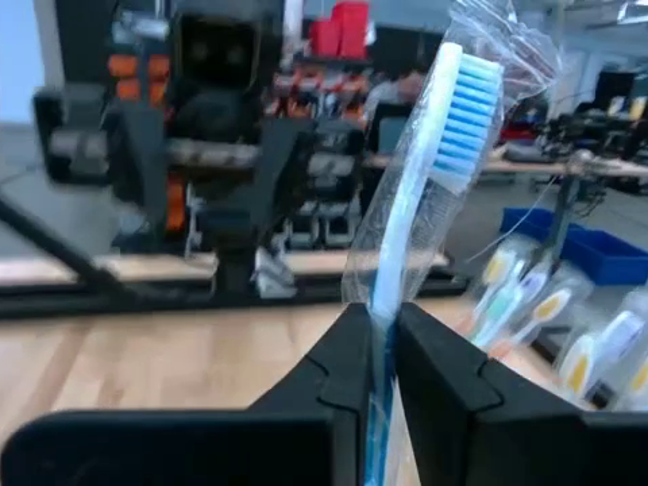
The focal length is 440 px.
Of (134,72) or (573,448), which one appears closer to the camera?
(573,448)

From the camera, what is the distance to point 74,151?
243 millimetres

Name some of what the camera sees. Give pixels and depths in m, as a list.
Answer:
- wrapped blue toothbrush (434, 162): 0.098 m

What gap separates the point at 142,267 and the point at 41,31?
4.428 metres

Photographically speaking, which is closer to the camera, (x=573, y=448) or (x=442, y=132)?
(x=573, y=448)

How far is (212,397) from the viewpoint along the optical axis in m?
0.431

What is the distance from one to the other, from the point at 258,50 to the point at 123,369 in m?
0.368

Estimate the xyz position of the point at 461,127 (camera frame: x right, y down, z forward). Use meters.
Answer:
(0.031, -0.026, 0.099)

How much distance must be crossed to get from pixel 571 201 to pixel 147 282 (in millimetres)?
2877

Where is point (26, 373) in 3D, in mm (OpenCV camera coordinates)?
(-300, 132, 447)

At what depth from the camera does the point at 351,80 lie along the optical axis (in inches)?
83.29

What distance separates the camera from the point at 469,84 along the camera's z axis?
0.101m

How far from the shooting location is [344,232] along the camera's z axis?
2350 millimetres

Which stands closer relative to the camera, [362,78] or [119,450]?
[119,450]

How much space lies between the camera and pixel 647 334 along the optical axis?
24.1 cm

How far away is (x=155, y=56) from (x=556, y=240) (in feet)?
8.825

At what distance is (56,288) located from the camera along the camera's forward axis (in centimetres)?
56.8

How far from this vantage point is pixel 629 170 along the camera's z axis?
2.558 meters
